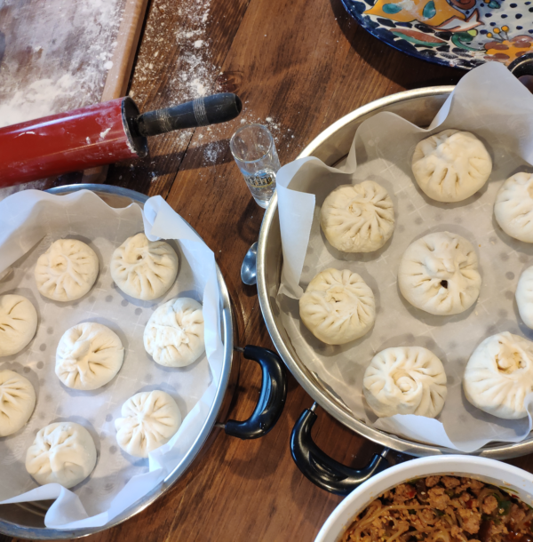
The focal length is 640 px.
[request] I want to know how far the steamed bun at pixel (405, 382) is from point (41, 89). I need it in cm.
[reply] 50.0 cm or so.
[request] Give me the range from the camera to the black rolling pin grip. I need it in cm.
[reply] Estimated at 58.9 cm.
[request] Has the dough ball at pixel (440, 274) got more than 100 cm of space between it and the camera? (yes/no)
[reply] no
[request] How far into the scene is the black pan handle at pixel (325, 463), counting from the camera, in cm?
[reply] I'd estimate 53.3 cm.
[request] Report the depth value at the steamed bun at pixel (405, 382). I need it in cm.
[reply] That's 55.6 cm.
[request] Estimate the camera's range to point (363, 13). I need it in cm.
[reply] Somewhere near 61.2 cm.
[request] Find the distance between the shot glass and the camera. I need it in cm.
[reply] Depth: 60.8 cm.
